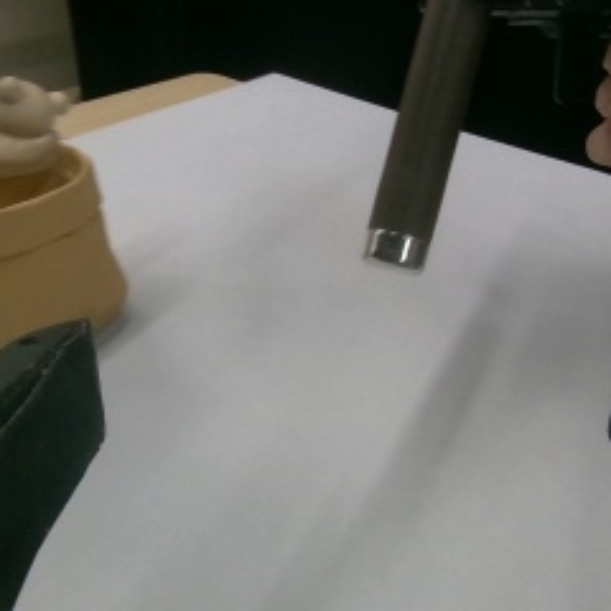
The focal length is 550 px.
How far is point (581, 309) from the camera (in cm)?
32.0
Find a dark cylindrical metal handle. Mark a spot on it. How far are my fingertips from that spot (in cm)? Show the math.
Where the fingertips would meet: pixel (345, 342), depth ≈ 11.4 cm
Dark cylindrical metal handle: pixel (449, 44), depth ≈ 15.0 cm
Forward = object depth - fingertip depth = 15.0 - 11.4 = 3.6 cm
Right of the fingertips ≈ 3.2 cm
Down from the fingertips ≈ -7.9 cm
Total distance = sqrt(forward^2 + right^2 + down^2) = sqrt(3.6^2 + 3.2^2 + (-7.9)^2) = 9.3 cm
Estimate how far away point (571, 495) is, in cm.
21.9
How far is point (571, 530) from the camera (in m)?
0.207
